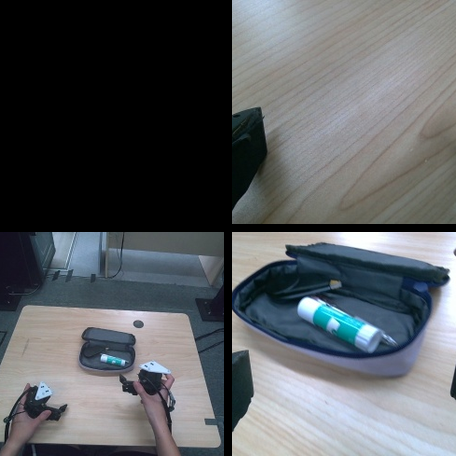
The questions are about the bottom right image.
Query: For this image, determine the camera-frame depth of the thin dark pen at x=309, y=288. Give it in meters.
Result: around 0.27 m
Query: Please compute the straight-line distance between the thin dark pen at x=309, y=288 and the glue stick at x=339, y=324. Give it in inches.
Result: around 4 in
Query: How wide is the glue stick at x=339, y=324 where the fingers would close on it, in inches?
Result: around 1 in
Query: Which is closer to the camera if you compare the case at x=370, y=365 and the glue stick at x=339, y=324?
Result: the case
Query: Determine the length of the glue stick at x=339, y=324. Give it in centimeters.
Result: around 10 cm
